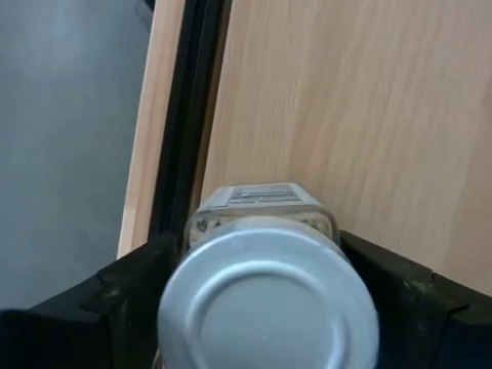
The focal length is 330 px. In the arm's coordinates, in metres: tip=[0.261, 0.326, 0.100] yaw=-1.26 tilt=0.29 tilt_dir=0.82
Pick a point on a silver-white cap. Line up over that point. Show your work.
Silver-white cap: pixel (268, 297)
Going straight down, the gripper lands at: (254, 245)
Error right in the image ≈ 0.006 m
Error up in the image ≈ 0.001 m
Image right, in the arm's axes = (cos(yaw), sin(yaw)) = (cos(-1.26), sin(-1.26)) = (0.306, -0.952)
Image up, in the arm's axes = (-sin(yaw), cos(yaw)) = (0.952, 0.306)
Move = error right * image right + error up * image up = 0.006 * (0.306, -0.952) + 0.001 * (0.952, 0.306) = (0.003, -0.005) m
Goal = tip + move = (0.261, 0.326) + (0.003, -0.005) = (0.264, 0.321) m
Distance to move = sqrt(0.003^2 + (-0.005)^2) = 0.006 m
Lined up before moving (within 0.02 m)? 0.006 < 0.02, so yes
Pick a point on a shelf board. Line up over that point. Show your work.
Shelf board: pixel (385, 103)
Going straight down, the gripper lands at: (254, 245)
Error right in the image ≈ 0.059 m
Error up in the image ≈ 0.055 m
Image right, in the arm's axes = (cos(yaw), sin(yaw)) = (cos(-1.26), sin(-1.26)) = (0.306, -0.952)
Image up, in the arm's axes = (-sin(yaw), cos(yaw)) = (0.952, 0.306)
Move = error right * image right + error up * image up = 0.059 * (0.306, -0.952) + 0.055 * (0.952, 0.306) = (0.070, -0.039) m
Goal = tip + move = (0.261, 0.326) + (0.070, -0.039) = (0.331, 0.287) m
Distance to move = sqrt(0.070^2 + (-0.039)^2) = 0.080 m
Lined up before moving (within 0.02 m)? 0.080 >= 0.02, so no
